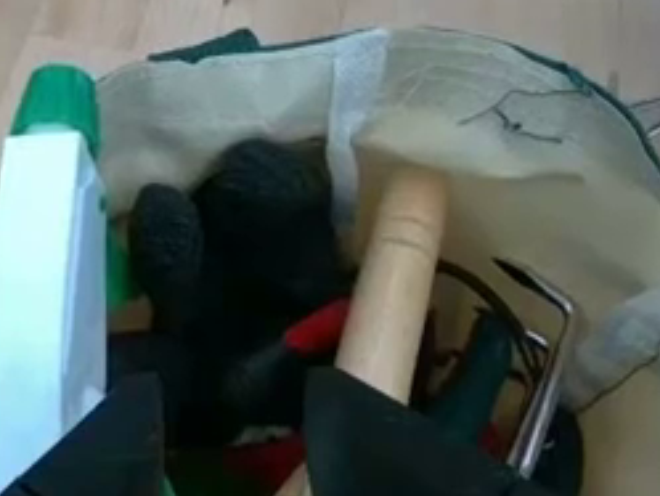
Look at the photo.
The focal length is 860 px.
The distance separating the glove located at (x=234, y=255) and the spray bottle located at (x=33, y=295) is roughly 3.2 inches.
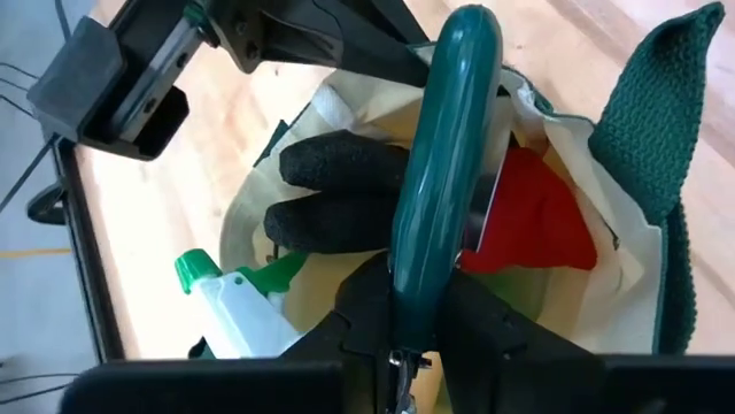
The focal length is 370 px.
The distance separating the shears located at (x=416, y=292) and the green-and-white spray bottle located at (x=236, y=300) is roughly 3.4 inches.
